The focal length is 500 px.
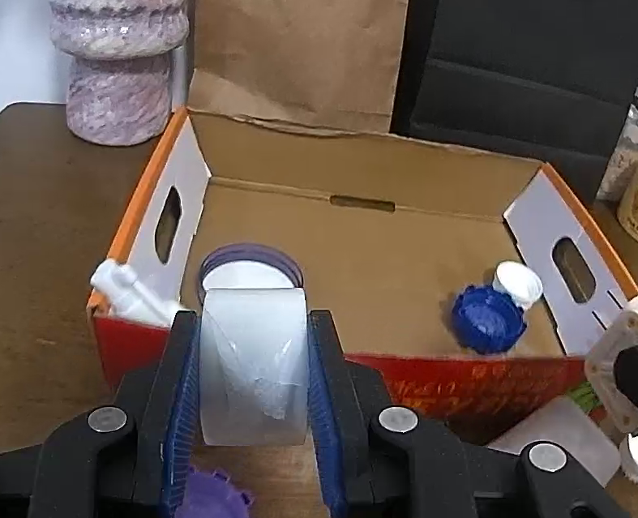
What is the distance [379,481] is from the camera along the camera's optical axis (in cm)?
7.0

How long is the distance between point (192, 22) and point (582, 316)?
43.4cm

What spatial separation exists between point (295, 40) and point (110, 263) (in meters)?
0.31

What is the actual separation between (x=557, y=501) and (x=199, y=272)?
0.948ft

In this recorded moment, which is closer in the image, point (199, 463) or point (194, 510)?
point (194, 510)

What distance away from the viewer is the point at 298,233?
0.39 meters

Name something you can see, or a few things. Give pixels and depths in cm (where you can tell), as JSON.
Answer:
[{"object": "black bag", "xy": [531, 14], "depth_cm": 38.7}, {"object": "purple-rimmed lid", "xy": [251, 267], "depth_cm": 31.2}, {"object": "red cardboard box", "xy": [433, 383], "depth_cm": 23.7}, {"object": "white cap", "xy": [519, 283], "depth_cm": 36.1}, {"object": "white bottle", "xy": [134, 293], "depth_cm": 20.6}, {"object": "frosted container", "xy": [555, 435]}]

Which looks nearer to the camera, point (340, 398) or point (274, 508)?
point (340, 398)

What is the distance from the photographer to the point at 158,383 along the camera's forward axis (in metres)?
0.08

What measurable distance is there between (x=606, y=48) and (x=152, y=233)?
450 millimetres

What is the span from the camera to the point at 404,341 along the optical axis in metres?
0.32

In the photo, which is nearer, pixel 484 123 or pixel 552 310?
pixel 552 310

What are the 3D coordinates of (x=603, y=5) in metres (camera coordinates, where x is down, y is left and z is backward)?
(-0.228, -0.284, -0.379)

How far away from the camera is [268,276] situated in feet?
1.02

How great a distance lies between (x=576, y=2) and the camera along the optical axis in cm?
37.8

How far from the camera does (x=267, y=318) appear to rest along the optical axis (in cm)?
11.6

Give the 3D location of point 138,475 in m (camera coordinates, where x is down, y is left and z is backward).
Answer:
(0.032, 0.025, -0.065)

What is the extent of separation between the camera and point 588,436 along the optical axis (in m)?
0.23
